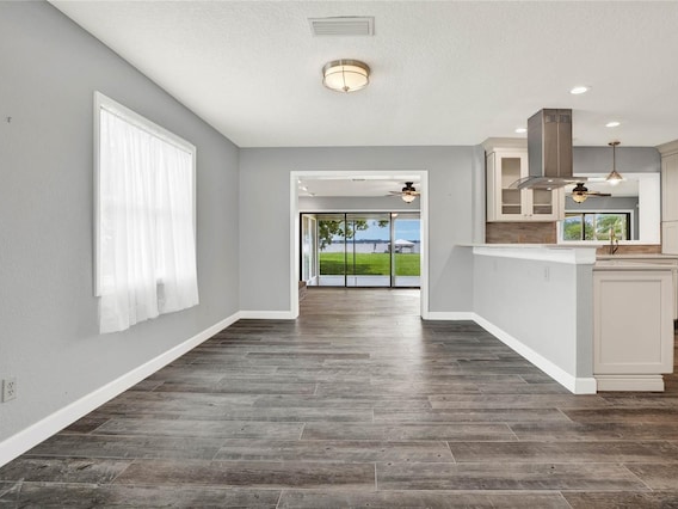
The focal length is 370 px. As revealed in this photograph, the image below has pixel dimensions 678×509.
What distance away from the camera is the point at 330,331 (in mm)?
4865

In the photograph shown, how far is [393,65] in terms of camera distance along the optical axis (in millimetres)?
3022

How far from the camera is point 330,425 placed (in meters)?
2.31

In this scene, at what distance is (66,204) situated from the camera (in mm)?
2417

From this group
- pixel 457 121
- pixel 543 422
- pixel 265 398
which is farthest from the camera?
pixel 457 121

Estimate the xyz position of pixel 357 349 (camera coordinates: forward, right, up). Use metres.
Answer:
(3.99, 0.20, -1.01)

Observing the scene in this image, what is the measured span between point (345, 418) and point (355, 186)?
6.85 meters

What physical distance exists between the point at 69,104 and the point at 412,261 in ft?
28.3

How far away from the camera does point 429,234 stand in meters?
5.46

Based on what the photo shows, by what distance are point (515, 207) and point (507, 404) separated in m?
3.45

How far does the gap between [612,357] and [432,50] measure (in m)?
2.67

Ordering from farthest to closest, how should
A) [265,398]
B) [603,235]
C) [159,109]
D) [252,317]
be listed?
1. [603,235]
2. [252,317]
3. [159,109]
4. [265,398]

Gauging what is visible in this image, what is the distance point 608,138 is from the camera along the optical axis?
5035 mm

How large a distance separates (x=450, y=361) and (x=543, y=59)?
2.69m

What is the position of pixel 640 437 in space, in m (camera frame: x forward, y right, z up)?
(2.07, 1.73, -1.05)

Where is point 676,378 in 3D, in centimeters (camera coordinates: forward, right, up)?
(297, 279, -102)

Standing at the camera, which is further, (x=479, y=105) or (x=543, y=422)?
(x=479, y=105)

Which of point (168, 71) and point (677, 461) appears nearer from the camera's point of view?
point (677, 461)

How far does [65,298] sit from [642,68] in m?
4.65

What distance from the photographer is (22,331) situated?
6.94 feet

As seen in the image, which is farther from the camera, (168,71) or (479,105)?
(479,105)

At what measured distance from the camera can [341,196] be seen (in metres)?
10.1

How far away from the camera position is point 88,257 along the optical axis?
2.59 m
